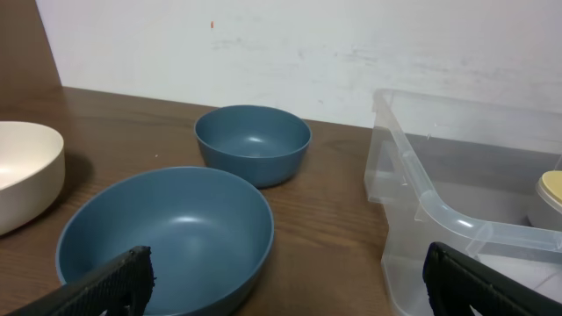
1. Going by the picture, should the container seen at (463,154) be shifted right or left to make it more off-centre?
right
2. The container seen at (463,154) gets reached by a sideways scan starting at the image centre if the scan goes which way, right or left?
right
